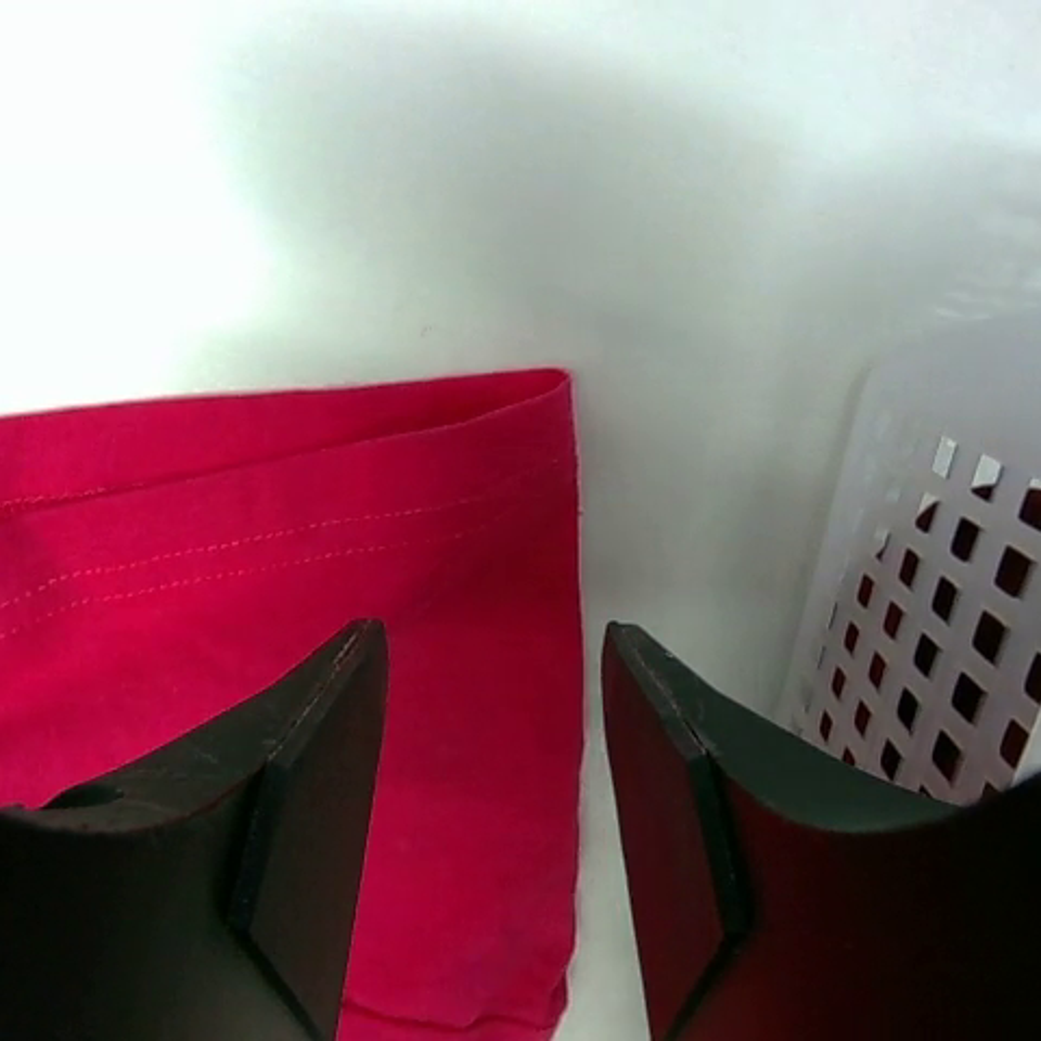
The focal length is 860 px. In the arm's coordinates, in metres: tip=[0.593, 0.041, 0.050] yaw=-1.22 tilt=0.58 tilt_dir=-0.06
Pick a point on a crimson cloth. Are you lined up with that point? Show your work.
Crimson cloth: at (44, 595)
Going straight down, the gripper lands at: (449, 559)
Gap right in the picture ≈ -0.081 m
Gap up in the picture ≈ 0.001 m
Picture right, in the arm's axes = (cos(yaw), sin(yaw)) = (cos(-1.22), sin(-1.22)) = (0.344, -0.939)
Picture up, in the arm's axes = (-sin(yaw), cos(yaw)) = (0.939, 0.344)
Move = gap right * picture right + gap up * picture up = -0.081 * (0.344, -0.939) + 0.001 * (0.939, 0.344) = (-0.027, 0.076) m
New position = tip + move = (0.593, 0.041) + (-0.027, 0.076) = (0.566, 0.117) m
Length of the move = sqrt((-0.027)^2 + 0.076^2) = 0.081 m
Lined up (within 0.02 m)? 0.081 >= 0.02, so no
